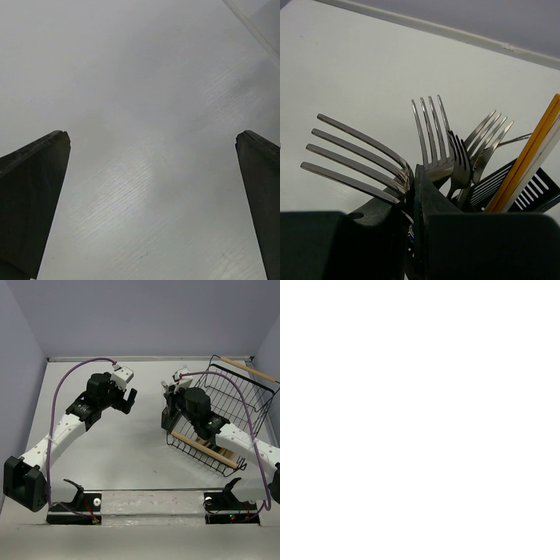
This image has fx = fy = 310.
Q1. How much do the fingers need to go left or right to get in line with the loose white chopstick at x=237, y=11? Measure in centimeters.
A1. right 9.7 cm

